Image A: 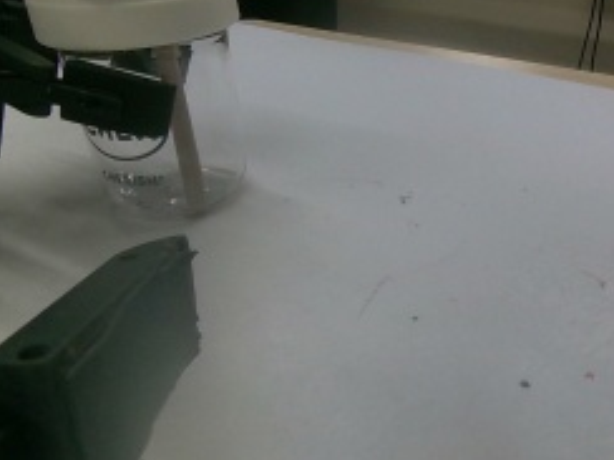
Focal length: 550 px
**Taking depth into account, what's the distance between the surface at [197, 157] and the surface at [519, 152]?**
17.9 centimetres

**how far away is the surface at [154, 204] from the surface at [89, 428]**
21.1 centimetres

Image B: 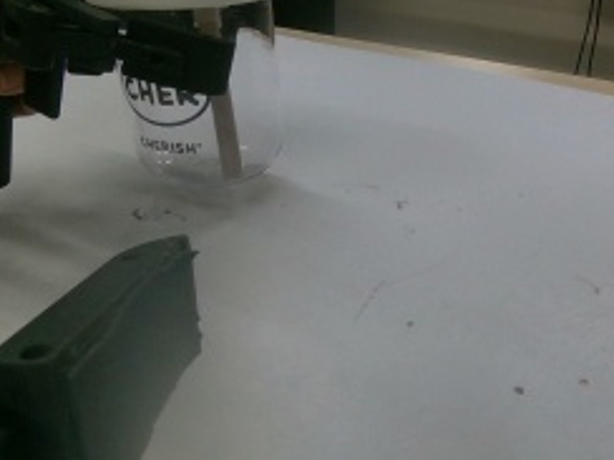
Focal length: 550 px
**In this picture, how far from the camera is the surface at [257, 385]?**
18.4 centimetres

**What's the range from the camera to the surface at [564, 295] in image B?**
20.4 centimetres

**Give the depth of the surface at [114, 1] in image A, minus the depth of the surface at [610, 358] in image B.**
3.8 centimetres

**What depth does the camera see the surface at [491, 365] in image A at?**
17.5 centimetres

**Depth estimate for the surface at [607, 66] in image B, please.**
134.3 centimetres

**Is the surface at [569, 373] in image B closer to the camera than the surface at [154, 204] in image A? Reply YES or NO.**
YES

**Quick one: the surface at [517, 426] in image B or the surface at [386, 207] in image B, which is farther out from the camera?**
the surface at [386, 207] in image B

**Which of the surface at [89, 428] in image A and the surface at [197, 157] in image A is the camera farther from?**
the surface at [197, 157] in image A

